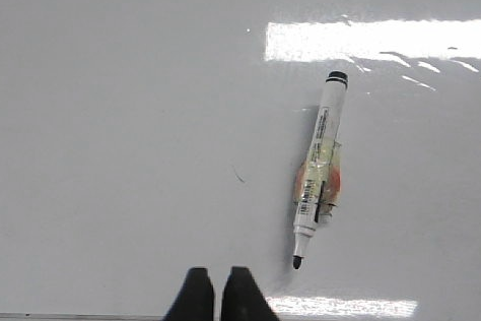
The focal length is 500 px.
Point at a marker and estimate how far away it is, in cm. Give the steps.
Position in the image: (324, 145)
Edge pixels: (295, 267), (340, 72)
Size in the image = sqrt((340 - 295)^2 + (267 - 72)^2) = 200 px
True size ≈ 13.8 cm
Depth = focal length * true size / size in the image = 500 * 13.8 / 200 = 34.5 cm
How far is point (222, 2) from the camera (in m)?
0.400
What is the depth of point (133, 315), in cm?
31.5
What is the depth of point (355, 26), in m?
0.395
